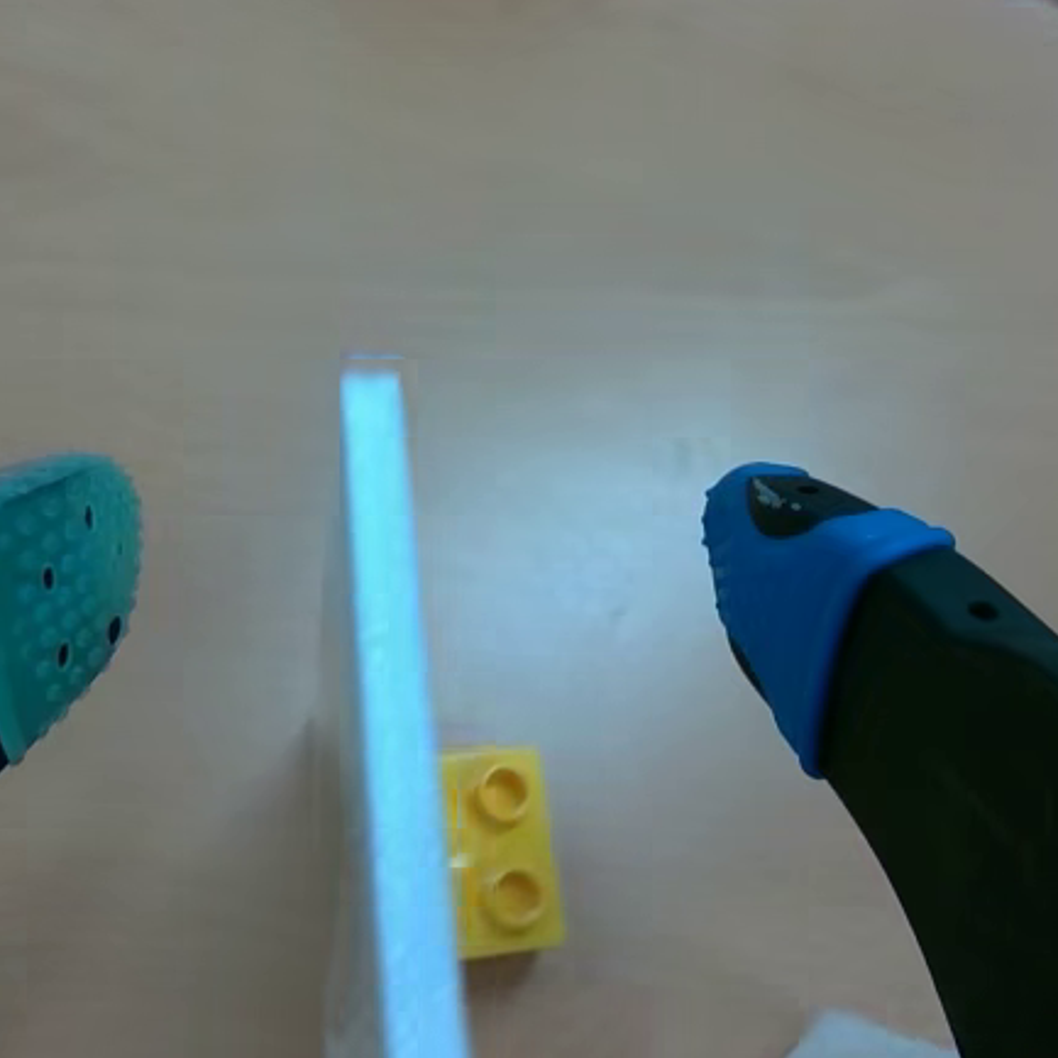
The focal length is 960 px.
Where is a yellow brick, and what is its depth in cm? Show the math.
Position in the image: (499, 851)
Opposite edges: (490, 746), (512, 953)
Span in the image = √((512 - 490)² + (953 - 746)²) = 208 px
True span ≈ 3.4 cm
Distance = focal length · true span / span in the image = 960 · 3.4 / 208 = 15.7 cm
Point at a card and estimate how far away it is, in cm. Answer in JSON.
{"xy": [387, 599], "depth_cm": 8.7}
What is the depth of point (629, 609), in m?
0.202
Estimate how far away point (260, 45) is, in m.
0.266
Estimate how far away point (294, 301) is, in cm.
22.6
